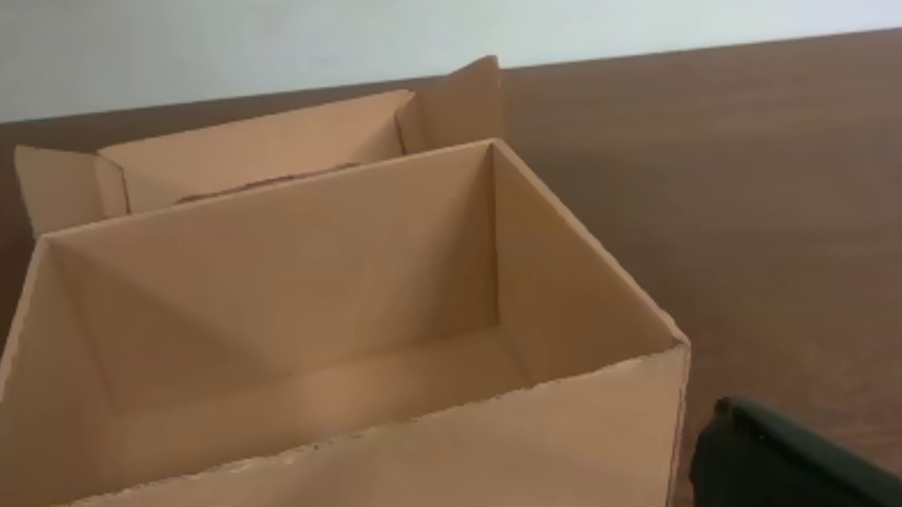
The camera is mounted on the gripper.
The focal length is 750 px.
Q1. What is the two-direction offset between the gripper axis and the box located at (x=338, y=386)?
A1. 5mm left and 163mm down

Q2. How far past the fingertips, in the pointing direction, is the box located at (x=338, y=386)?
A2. 189mm

